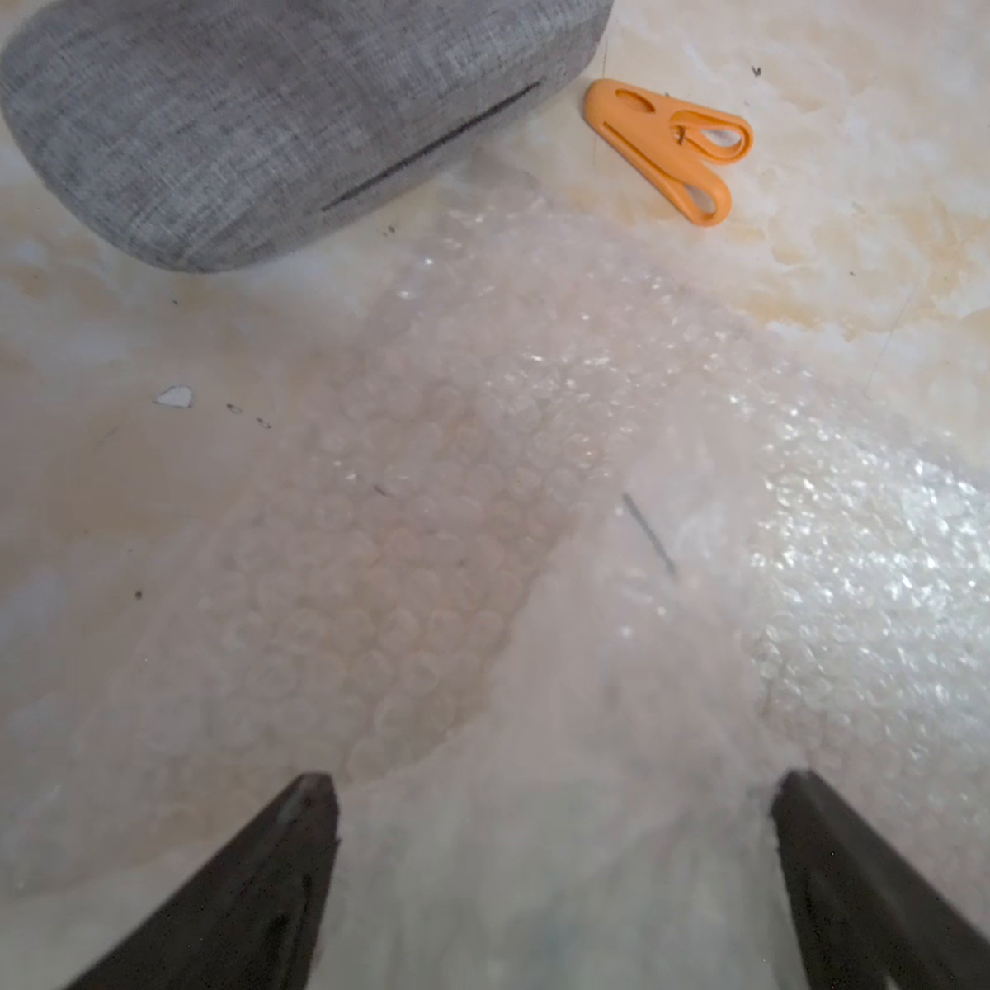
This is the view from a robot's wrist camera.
(1) For alignment with the bubble wrap located at [435, 627], would you move the gripper left or right?
A. right
B. left
Solution: B. left
(2) Distance from the jaw tips to the bubble wrap located at [435, 627] along the approach axis?
A. 164 mm
B. 88 mm
C. 47 mm
Solution: C. 47 mm
